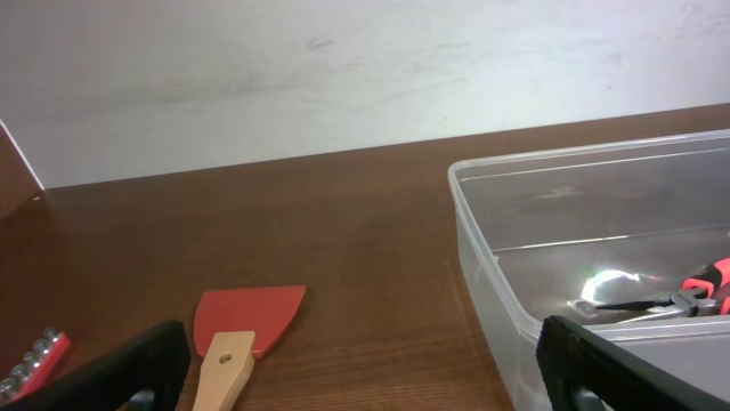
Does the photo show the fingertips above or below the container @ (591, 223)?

below

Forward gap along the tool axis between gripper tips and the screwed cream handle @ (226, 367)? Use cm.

11.9 centimeters

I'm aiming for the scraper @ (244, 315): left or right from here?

left

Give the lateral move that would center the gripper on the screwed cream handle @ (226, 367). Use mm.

102 millimeters to the left

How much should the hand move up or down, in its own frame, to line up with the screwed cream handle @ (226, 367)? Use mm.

152 millimeters down

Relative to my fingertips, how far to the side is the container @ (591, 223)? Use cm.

21.5 centimeters to the right

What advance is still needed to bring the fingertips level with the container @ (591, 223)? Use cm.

23.9 centimeters

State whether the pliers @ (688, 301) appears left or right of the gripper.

right

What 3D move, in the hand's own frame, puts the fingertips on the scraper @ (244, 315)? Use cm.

10.3 centimeters to the left, 14.8 centimeters down, 16.9 centimeters forward

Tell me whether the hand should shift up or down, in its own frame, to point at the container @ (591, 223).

down

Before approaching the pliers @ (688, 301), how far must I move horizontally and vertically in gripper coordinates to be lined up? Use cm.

24.0 centimeters to the right, 11.1 centimeters down

